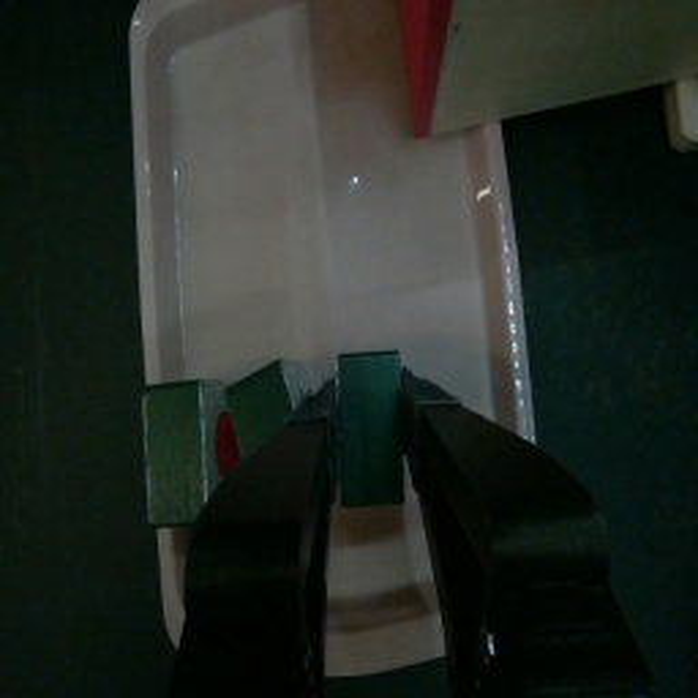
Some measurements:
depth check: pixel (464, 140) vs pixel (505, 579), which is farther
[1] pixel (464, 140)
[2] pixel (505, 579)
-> 1
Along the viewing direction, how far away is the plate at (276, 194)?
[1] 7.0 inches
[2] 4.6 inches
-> 1
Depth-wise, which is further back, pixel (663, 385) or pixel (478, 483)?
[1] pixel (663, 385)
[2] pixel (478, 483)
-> 1
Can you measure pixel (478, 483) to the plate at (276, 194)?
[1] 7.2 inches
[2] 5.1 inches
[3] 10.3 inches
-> 2
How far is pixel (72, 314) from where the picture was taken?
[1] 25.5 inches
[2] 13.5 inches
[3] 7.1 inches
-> 3
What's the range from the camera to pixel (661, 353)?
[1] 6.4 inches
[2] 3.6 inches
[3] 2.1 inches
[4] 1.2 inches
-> 1
